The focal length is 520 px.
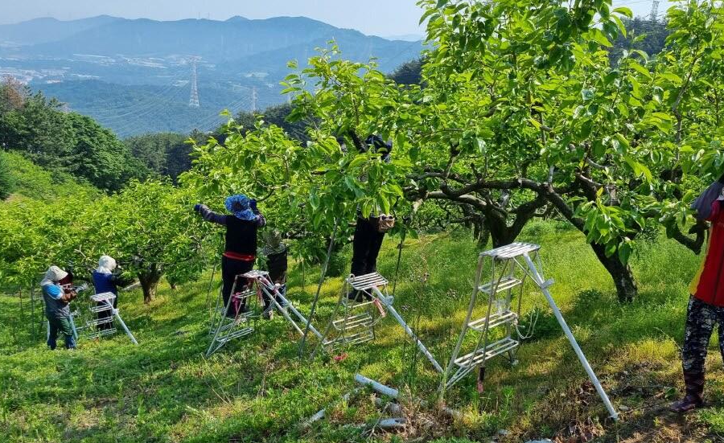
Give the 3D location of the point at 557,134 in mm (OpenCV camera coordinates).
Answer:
(2157, -959, 5631)

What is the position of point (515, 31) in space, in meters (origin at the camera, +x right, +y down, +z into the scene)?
(1.63, -2.01, 5.44)

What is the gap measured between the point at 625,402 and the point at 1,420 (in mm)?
7471

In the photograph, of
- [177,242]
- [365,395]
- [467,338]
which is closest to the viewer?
[365,395]

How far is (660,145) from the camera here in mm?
5724

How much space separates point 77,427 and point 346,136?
485cm

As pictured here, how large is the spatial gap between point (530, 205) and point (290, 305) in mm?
4182

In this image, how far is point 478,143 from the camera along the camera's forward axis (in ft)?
15.9

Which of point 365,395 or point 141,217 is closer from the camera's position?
point 365,395

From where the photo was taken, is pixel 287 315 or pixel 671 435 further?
pixel 287 315

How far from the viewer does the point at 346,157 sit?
4.98m

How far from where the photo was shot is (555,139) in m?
5.60

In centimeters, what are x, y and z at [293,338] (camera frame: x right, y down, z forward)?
(-109, 187, 846)

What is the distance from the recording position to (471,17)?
16.1 feet

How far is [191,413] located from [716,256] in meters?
5.75

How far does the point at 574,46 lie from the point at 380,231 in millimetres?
4063

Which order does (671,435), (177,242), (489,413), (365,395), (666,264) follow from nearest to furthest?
(671,435)
(489,413)
(365,395)
(666,264)
(177,242)

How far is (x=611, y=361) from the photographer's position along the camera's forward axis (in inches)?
218

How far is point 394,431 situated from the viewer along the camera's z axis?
507cm

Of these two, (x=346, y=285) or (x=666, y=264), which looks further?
(x=666, y=264)

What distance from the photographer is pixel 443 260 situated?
1335 cm

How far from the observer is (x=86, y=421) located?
6.74 meters

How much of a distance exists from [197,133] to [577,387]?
3150 inches
